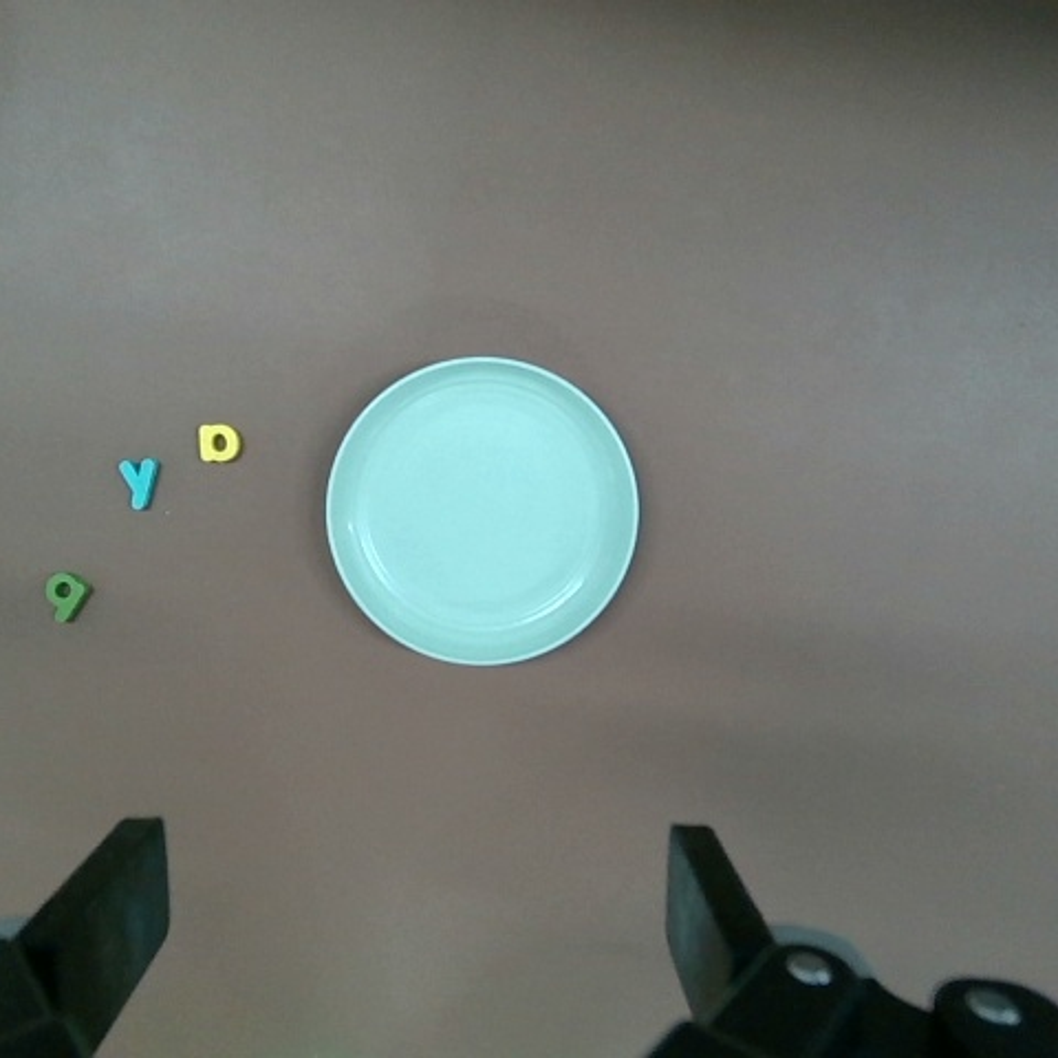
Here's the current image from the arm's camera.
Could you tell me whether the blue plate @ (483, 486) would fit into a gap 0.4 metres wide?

yep

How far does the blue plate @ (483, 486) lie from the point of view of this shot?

55.9 centimetres

